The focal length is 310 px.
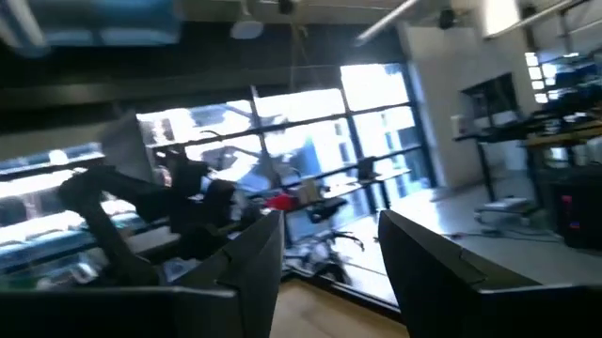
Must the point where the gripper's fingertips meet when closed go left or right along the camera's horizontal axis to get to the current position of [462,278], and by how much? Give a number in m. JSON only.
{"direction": "right", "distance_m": 0.021}

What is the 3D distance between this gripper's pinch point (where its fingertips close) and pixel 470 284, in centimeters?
5.5

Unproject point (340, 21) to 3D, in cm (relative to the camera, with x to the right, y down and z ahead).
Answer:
(46.4, -200.6, 408.2)

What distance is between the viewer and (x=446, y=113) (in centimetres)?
466.0

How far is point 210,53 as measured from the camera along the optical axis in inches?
134.26

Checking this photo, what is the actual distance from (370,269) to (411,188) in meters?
2.190

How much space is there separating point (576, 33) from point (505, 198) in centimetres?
237.5

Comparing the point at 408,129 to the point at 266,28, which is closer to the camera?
the point at 266,28

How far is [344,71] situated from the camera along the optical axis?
442.6cm

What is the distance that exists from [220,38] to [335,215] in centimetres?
257.8

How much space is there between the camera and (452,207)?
13.625 ft

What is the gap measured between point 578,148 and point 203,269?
3.380 m

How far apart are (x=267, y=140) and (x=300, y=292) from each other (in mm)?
3339

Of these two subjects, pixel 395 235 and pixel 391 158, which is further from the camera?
pixel 391 158

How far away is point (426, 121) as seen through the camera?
15.167 feet

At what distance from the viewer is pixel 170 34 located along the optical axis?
2814 millimetres

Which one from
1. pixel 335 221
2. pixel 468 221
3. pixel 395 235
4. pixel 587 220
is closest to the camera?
pixel 395 235

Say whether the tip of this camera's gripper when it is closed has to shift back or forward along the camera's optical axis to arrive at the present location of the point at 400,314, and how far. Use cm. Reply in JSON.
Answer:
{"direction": "forward", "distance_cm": 39.7}

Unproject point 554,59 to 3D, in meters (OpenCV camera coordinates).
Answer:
(3.331, -1.485, 4.047)

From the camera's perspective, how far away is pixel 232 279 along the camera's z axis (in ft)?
0.200

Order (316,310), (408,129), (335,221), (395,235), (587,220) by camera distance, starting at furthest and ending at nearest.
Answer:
(408,129)
(335,221)
(587,220)
(316,310)
(395,235)

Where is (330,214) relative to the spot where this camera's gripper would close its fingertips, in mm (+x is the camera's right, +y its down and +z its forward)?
(314, 551, 3836)

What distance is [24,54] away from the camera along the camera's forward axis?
245.7 cm

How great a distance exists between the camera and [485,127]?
10.691 feet

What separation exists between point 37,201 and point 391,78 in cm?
466.9

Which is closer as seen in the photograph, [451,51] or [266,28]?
[266,28]

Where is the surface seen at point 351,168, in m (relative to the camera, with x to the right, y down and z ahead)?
(0.654, -0.026, 4.366)
